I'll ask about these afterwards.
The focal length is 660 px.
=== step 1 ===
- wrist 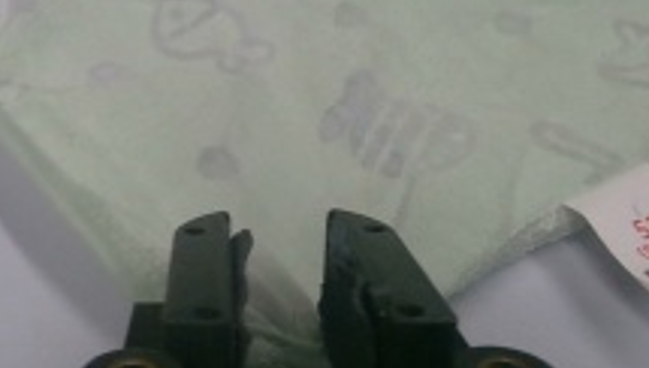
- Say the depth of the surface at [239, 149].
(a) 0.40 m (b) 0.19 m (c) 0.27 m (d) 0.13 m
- d
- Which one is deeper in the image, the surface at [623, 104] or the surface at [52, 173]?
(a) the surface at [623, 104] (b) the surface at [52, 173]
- a
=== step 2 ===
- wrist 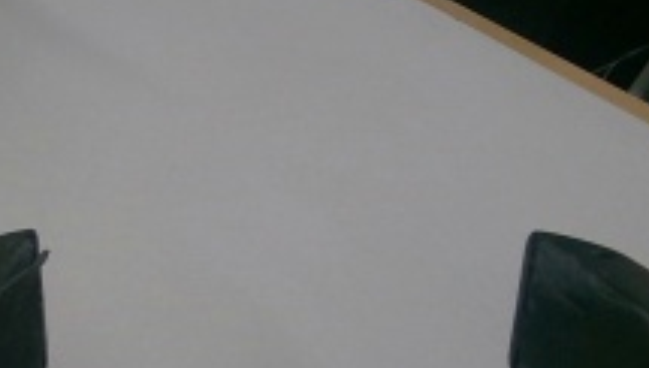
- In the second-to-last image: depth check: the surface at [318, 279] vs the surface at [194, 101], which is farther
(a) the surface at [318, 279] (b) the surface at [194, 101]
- b
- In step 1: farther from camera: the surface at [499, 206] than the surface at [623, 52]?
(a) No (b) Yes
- a
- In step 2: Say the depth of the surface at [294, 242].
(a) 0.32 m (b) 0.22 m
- b
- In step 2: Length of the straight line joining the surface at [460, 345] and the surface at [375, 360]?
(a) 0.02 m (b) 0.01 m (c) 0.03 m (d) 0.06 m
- c
